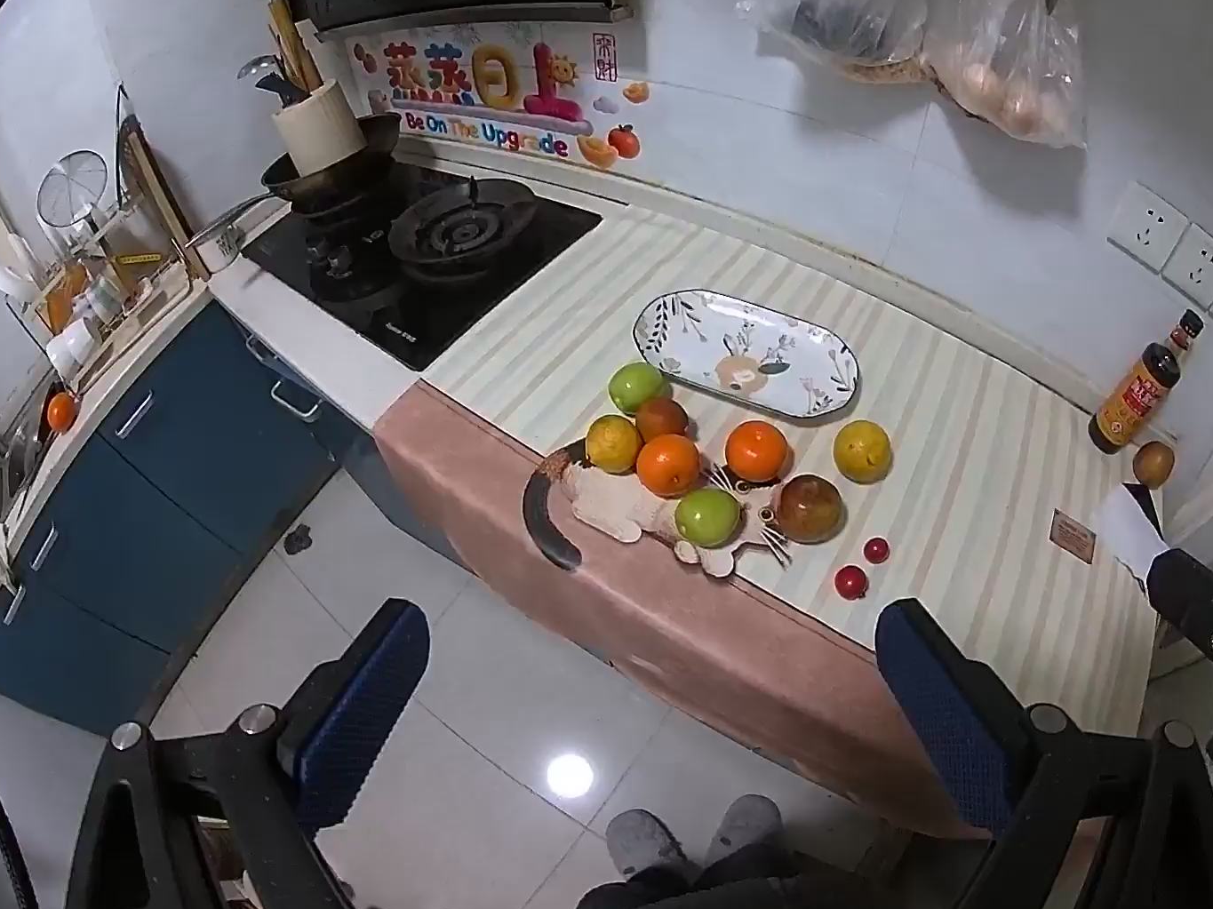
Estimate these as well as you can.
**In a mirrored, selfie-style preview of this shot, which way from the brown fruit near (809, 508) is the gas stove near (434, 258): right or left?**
right

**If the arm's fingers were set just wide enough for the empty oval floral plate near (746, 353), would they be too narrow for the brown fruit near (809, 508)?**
no

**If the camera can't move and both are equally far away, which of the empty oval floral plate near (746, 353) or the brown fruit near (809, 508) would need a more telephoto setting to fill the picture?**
the brown fruit

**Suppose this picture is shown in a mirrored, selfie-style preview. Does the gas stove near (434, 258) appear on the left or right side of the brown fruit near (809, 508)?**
right

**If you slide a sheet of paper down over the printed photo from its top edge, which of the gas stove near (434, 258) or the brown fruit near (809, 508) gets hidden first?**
the gas stove

